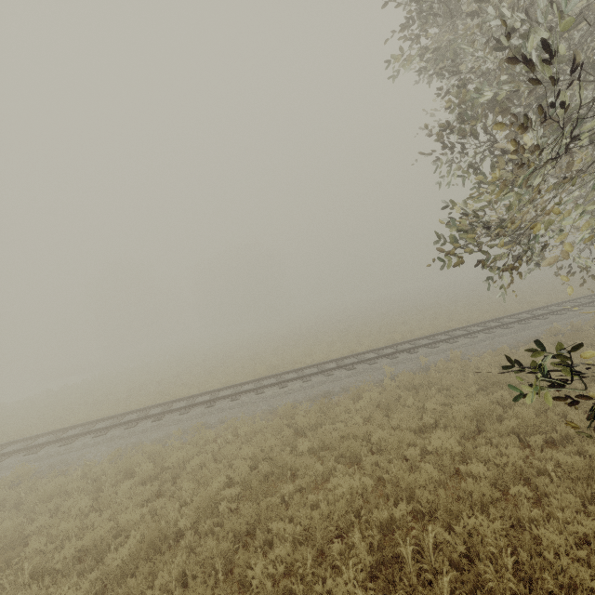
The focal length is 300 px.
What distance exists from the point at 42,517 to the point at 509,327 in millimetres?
19228

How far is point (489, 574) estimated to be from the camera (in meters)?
3.68

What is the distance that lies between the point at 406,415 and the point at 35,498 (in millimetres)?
10840

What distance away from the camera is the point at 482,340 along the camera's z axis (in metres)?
14.3

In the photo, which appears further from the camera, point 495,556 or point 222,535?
point 222,535

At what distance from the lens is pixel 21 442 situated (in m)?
13.3

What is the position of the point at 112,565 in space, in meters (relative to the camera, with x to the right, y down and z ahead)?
(-3.35, 4.86, 5.39)

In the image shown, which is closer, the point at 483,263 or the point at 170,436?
the point at 483,263

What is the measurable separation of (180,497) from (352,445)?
445 centimetres

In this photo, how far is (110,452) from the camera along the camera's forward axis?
1065 cm

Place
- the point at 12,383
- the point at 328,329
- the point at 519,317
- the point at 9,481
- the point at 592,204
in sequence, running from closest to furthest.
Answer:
1. the point at 592,204
2. the point at 9,481
3. the point at 519,317
4. the point at 328,329
5. the point at 12,383

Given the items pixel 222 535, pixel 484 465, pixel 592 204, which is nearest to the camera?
pixel 592 204

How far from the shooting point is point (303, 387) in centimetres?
1292

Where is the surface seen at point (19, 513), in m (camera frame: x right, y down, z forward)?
(-7.60, 5.90, 8.12)

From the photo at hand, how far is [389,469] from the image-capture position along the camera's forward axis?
6.72m

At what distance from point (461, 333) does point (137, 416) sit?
1680 cm

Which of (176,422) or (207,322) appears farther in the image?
(207,322)

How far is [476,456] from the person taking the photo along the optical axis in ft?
21.9

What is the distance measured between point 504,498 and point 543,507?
1.87ft
